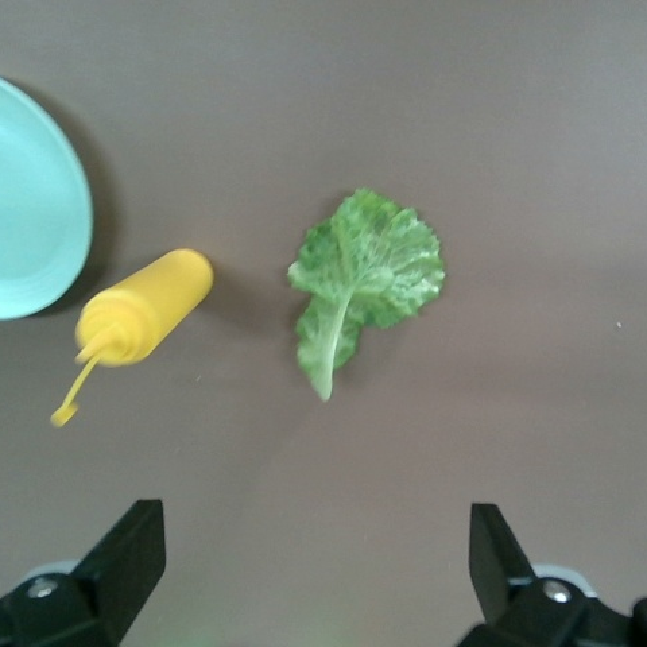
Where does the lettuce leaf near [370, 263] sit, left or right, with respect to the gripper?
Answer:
Right.
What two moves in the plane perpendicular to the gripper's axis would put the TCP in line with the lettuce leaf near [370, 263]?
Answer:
2.4 centimetres to the right, then 7.9 centimetres up.
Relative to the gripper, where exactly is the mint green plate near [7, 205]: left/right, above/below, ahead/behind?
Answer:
27.6 centimetres to the left, then 12.8 centimetres up, then 28.4 centimetres forward.
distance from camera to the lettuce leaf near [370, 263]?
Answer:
42.2 centimetres.
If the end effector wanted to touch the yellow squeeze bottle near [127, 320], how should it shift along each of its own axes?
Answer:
12.4 centimetres to the left, then 4.6 centimetres up, then 15.3 centimetres forward.
